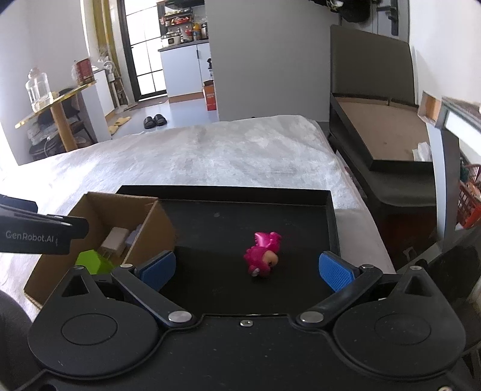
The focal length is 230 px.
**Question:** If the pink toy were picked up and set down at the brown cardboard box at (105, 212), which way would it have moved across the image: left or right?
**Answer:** left

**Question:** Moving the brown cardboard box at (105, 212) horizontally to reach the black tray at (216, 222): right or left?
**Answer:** right

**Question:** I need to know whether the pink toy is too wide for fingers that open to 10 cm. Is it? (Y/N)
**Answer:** N

